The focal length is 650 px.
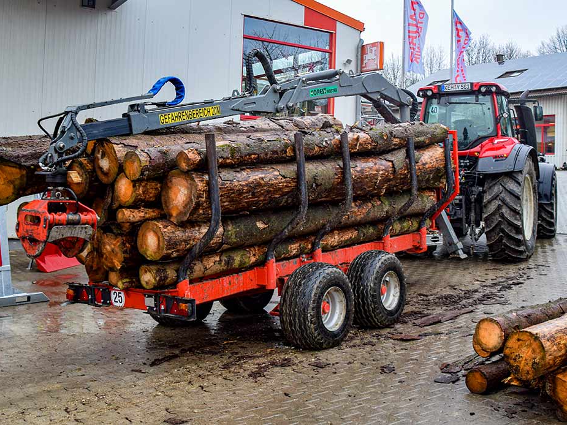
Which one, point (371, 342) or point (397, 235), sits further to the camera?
point (397, 235)

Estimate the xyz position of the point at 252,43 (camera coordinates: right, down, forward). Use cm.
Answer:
(-68, -378, 1444)

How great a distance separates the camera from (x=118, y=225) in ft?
18.2

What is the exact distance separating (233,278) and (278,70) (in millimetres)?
9633

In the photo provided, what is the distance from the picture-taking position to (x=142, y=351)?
627cm

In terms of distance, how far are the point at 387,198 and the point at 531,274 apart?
3.38 m

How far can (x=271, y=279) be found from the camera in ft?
20.6

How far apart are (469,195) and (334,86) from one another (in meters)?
3.82

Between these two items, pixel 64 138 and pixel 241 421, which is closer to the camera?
pixel 241 421

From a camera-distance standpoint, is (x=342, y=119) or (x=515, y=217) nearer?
(x=515, y=217)

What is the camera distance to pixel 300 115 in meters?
7.99

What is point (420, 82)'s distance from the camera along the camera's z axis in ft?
128

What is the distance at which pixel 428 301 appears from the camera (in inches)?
328

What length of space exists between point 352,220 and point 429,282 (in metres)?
2.85

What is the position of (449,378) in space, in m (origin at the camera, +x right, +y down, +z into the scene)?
(1.37, 1.38, 5.40)

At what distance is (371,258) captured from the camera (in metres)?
7.02

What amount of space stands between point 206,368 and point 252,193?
5.34 ft

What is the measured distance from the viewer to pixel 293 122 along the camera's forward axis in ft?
24.9

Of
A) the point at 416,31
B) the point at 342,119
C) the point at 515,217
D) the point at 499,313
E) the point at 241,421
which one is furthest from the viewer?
the point at 416,31

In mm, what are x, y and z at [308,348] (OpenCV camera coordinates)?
(231, 1291, 6140)

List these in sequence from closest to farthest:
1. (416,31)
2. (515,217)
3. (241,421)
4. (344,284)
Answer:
(241,421)
(344,284)
(515,217)
(416,31)

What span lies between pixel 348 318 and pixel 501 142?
18.9 ft

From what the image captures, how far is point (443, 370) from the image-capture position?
560cm
